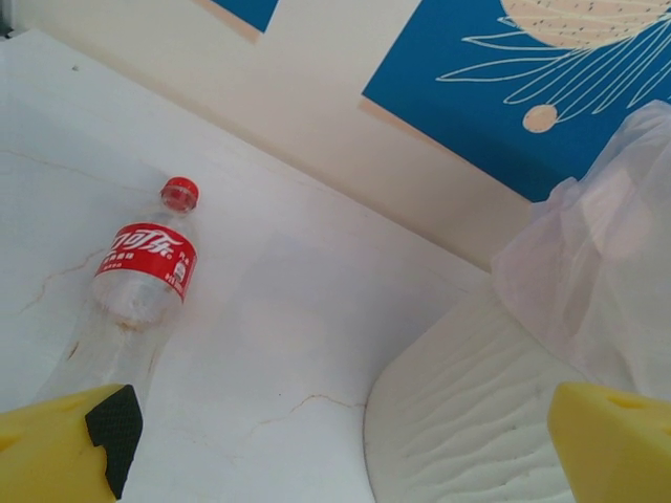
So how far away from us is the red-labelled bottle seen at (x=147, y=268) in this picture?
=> Estimated at 28 cm.
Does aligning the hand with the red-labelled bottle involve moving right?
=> nope
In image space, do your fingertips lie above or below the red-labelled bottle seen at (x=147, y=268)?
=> In the photo, the fingertips are below the red-labelled bottle seen at (x=147, y=268).
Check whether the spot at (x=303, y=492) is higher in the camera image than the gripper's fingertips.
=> Nope.
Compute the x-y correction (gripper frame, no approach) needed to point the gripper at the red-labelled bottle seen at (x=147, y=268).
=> It's 13 cm left and 6 cm down.
